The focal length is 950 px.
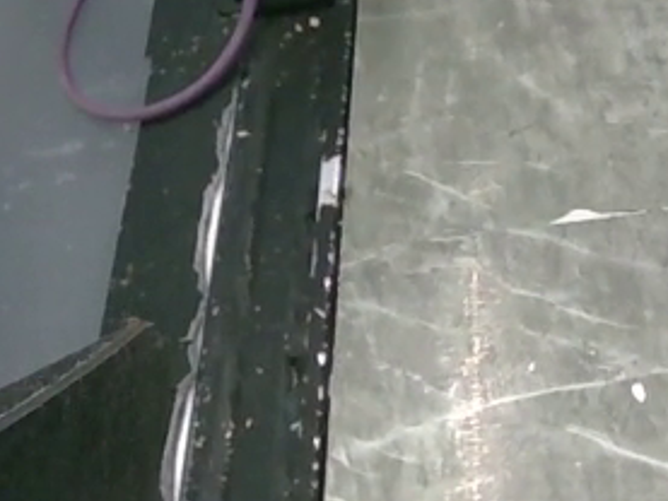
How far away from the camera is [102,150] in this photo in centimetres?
53.9

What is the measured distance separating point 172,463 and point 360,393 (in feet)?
0.288

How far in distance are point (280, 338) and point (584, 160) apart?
16.3cm

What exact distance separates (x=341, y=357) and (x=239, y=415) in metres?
0.051

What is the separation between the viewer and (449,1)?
1.666 feet

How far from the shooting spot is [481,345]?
407 millimetres

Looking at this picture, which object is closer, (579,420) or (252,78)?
(579,420)

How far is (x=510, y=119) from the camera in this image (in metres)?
0.458

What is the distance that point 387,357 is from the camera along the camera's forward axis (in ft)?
1.379

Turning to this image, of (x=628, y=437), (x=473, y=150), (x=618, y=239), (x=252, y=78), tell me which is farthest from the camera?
(x=252, y=78)

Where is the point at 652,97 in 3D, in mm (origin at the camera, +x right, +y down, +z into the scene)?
(151, -73, 434)

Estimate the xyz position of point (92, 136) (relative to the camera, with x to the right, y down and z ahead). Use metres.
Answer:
(-0.131, -0.064, 0.547)

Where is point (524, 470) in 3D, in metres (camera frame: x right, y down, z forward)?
(0.076, 0.088, 0.375)

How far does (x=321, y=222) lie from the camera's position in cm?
46.6

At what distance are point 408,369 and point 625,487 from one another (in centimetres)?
10.6

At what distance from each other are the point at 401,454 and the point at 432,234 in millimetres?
104

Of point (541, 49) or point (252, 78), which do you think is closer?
point (541, 49)

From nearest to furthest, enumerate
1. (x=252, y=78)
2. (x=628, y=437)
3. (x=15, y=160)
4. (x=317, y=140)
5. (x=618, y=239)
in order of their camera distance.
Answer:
(x=628, y=437)
(x=618, y=239)
(x=317, y=140)
(x=252, y=78)
(x=15, y=160)

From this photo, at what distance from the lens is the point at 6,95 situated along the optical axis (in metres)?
0.589

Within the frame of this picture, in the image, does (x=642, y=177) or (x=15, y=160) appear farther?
(x=15, y=160)

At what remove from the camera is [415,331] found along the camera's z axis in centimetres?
42.2

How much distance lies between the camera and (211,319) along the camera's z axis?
1.507 feet

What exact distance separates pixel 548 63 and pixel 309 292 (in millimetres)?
164
